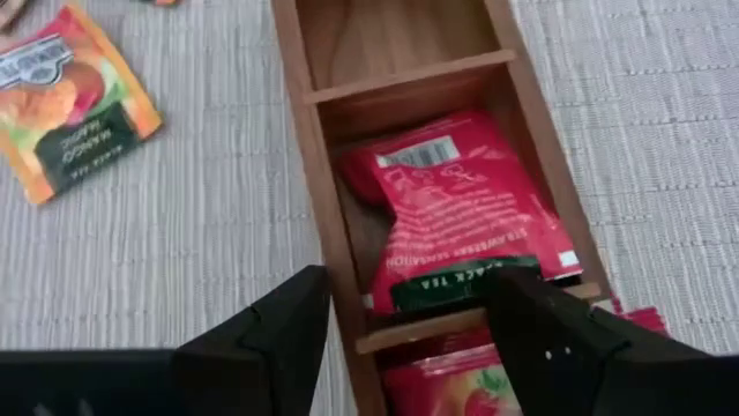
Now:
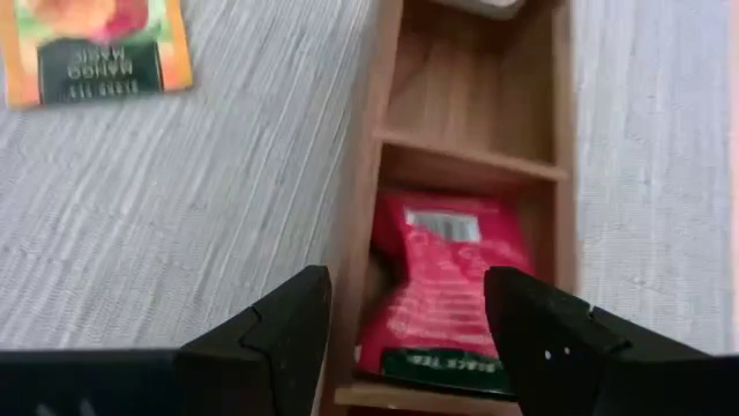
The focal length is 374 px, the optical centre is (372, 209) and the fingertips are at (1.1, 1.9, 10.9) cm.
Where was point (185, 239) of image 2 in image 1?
[211, 258]
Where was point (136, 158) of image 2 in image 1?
[146, 206]
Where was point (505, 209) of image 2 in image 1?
[478, 114]
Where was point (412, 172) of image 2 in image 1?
[371, 118]
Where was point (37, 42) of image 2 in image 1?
[32, 145]
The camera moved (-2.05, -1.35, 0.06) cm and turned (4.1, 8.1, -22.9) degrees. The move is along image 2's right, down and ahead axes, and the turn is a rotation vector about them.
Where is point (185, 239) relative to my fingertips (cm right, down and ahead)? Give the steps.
Same point in image 1: (211, 258)
Lens distortion: small
Without the rotation = (211, 258) rotated by (-4.1, -8.1, 22.9) degrees = (131, 206)
Parallax in x = 131 - 185 = -54 px
Pixels from centre = 131 - 372 = -241 px
Depth = (focal length * move right - pixels from centre * move ahead) / parallax = (374 * (-2.05) - (-241) * 0.06) / (-54) = (-766.7 - (-14.46)) / (-54) = -752.24 / (-54) = 13.9 cm
Right of the camera = (x - centre x) * depth / focal length = (185 - 372) * 13.9 / 374 = -7.0 cm
Down from the camera = (y - centre y) * depth / focal length = (239 - 209) * 13.9 / 374 = 1.1 cm
From the fingertips = (right, down, depth) - fingertips = (-7.0, 1.1, 13.9) - (1.1, 1.9, 10.9) = (-8.1, -0.8, 3.0) cm
Between the fingers? no
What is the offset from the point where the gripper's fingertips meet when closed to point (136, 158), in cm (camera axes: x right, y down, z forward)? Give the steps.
Same point in image 1: (146, 206)
Lens distortion: small
Without the rotation = (146, 206) rotated by (-4.1, -8.1, 22.9) degrees = (86, 126)
Parallax in x = 86 - 136 = -50 px
Pixels from centre = 86 - 372 = -286 px
Depth = (focal length * move right - pixels from centre * move ahead) / parallax = (374 * (-2.05) - (-286) * 0.06) / (-50) = (-766.7 - (-17.16)) / (-50) = -749.54 / (-50) = 15.0 cm
Right of the camera = (x - centre x) * depth / focal length = (136 - 372) * 15.0 / 374 = -9.5 cm
Down from the camera = (y - centre y) * depth / focal length = (158 - 209) * 15.0 / 374 = -2.0 cm
From the fingertips = (right, down, depth) - fingertips = (-9.5, -2.0, 15.0) - (1.1, 1.9, 10.9) = (-10.6, -3.9, 4.1) cm
Between the fingers? no
